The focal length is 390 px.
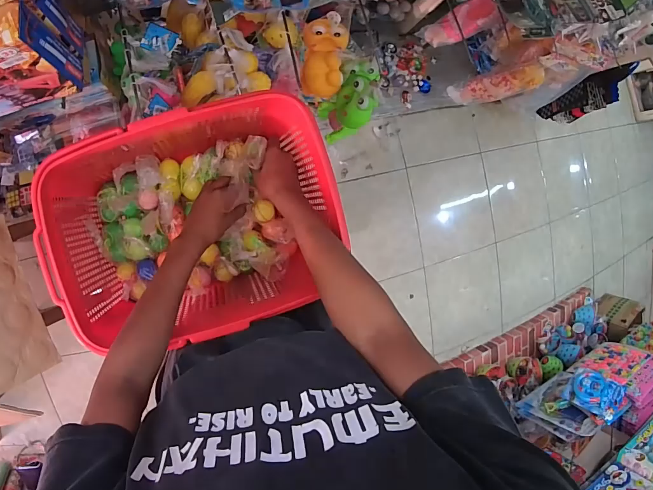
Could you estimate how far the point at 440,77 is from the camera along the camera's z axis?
1.429m

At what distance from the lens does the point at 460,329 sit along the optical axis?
163.6 cm

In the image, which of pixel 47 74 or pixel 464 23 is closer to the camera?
pixel 47 74

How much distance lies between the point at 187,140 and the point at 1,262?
37.7 cm

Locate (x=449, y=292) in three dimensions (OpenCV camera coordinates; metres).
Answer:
(0.527, 0.200, 1.598)

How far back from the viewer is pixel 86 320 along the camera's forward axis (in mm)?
459

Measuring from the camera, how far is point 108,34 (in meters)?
0.568

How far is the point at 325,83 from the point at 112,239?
50.9cm

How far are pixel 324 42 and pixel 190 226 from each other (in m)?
0.512

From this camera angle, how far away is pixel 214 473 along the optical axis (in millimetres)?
219

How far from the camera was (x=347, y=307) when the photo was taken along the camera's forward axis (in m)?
0.432

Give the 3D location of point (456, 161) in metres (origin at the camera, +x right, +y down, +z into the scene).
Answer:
(0.566, -0.346, 1.587)

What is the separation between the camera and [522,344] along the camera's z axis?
1670mm

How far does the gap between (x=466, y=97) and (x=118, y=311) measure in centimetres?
111.1

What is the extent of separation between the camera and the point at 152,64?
0.580 meters

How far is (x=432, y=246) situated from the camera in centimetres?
152.9

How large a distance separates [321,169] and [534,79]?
0.833m

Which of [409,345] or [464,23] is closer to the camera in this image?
[409,345]

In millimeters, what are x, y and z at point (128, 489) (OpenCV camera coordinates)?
(-125, 172, 205)

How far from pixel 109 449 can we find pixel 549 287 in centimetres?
202.3
